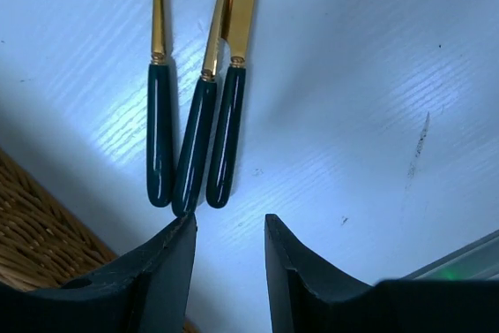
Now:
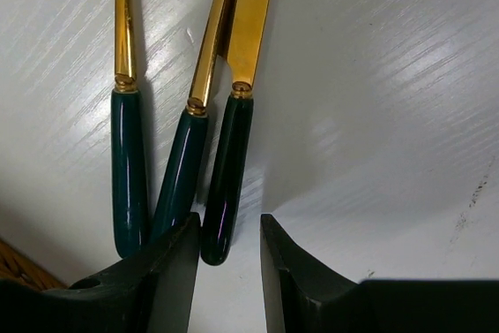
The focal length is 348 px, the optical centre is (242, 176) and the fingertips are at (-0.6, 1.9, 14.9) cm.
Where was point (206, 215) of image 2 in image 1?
[212, 161]
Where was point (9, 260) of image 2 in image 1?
[54, 208]
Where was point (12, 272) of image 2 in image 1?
[56, 219]
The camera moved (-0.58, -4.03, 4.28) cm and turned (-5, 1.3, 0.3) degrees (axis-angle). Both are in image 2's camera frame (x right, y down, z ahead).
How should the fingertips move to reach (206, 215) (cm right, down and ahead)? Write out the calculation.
In image 1: (212, 161)
Lens distortion: small
Without the rotation = (212, 161) rotated by (5, -1.3, -0.3) degrees = (204, 130)
Shift in y = 130 - 215 = -85 px
Pixels from centre = 130 - 176 = -46 px
Depth = (focal length * move down - pixels from centre * move ahead) / shift = (348 * (-4.03) - (-46) * 4.28) / (-85) = (-1402.44 - (-196.88)) / (-85) = -1205.56 / (-85) = 14.2 cm
Right of the camera = (x - centre x) * depth / focal length = (206 - 242) * 14.2 / 348 = -1.5 cm
Down from the camera = (y - centre y) * depth / focal length = (215 - 176) * 14.2 / 348 = 1.6 cm
From the fingertips = (right, down, depth) - fingertips = (-1.5, 1.6, 14.2) - (-0.6, 1.9, 14.9) = (-0.9, -0.3, -0.7) cm
Would the fingertips close on that exact spot? yes
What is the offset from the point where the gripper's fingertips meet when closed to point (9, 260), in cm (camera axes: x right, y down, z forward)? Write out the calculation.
In image 1: (54, 208)
Lens distortion: small
Without the rotation = (54, 208) rotated by (5, -1.3, -0.3) degrees = (45, 179)
Shift in y = 179 - 260 = -81 px
Pixels from centre = 179 - 176 = 3 px
Depth = (focal length * move down - pixels from centre * move ahead) / shift = (348 * (-4.03) - 3 * 4.28) / (-81) = (-1402.44 - 12.84) / (-81) = -1415.28 / (-81) = 17.5 cm
Right of the camera ≈ -11.9 cm
Down from the camera ≈ 4.2 cm
From the fingertips = (right, down, depth) - fingertips = (-11.9, 4.2, 17.5) - (-0.6, 1.9, 14.9) = (-11.3, 2.3, 2.6) cm
Would the fingertips close on that exact spot? no
